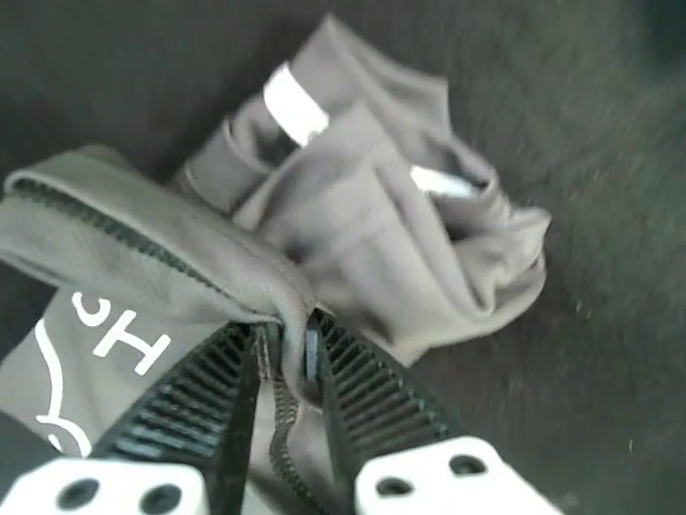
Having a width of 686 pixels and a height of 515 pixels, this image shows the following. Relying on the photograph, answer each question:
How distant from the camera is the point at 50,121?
156 millimetres

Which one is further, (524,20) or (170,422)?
(524,20)

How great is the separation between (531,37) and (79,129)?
5.62 inches

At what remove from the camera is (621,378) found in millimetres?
172

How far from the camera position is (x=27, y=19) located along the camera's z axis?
0.483 ft

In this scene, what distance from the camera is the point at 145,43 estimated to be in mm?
149

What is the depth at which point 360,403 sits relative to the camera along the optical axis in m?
0.093

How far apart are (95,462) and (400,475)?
0.150 ft

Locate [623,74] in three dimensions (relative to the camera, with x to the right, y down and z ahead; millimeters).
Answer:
(89, -54, 148)

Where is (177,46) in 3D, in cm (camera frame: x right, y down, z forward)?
(-4.7, -6.2, 14.9)

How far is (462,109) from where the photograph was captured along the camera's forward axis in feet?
0.500

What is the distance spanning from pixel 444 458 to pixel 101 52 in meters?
0.148

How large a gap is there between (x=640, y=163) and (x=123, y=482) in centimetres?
16.5

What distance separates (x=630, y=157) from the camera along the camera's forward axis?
0.506 ft

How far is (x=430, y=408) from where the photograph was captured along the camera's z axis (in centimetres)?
9.1

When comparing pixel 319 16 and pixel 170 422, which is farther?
pixel 319 16

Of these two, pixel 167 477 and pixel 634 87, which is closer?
pixel 167 477

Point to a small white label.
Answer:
[292,101]
